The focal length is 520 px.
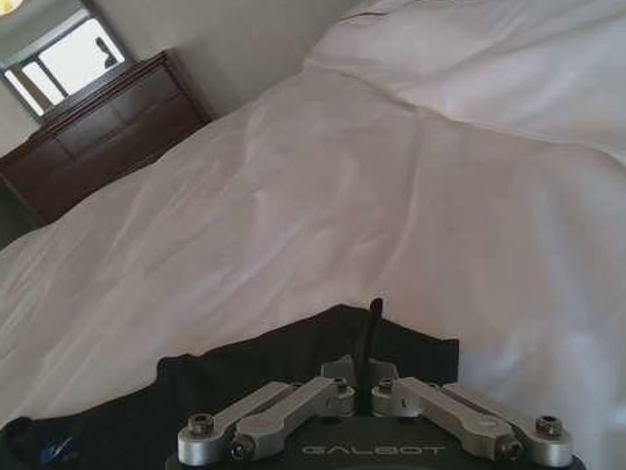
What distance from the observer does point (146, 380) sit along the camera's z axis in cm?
44.2

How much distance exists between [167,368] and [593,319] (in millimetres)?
313

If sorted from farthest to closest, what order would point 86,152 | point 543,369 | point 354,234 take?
point 86,152
point 354,234
point 543,369

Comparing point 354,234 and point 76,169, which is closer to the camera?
point 354,234

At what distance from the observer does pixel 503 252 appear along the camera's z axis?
1.014 ft

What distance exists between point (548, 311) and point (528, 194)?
0.11 meters

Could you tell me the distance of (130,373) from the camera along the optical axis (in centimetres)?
46.0

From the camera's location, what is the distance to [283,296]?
0.43m

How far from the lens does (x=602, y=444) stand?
0.642 feet

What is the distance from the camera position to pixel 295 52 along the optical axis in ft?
10.77

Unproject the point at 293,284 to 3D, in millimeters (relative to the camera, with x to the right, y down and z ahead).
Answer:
(-16, 42, 438)

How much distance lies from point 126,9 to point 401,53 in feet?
9.12

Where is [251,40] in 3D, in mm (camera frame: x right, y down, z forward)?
(-374, -1188, 3222)

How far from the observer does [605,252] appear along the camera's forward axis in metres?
0.27

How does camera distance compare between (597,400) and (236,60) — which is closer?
(597,400)

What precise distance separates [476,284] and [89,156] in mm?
2918

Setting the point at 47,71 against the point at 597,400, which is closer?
the point at 597,400

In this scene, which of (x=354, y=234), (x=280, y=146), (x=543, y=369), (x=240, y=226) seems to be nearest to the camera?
(x=543, y=369)

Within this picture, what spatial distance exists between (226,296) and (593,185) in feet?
1.07

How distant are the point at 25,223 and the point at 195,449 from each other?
11.188 ft

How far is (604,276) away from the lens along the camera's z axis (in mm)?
258

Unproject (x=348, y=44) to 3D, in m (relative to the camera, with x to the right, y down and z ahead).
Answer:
(0.073, -0.392, 1.078)

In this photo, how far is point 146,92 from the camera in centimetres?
279.5
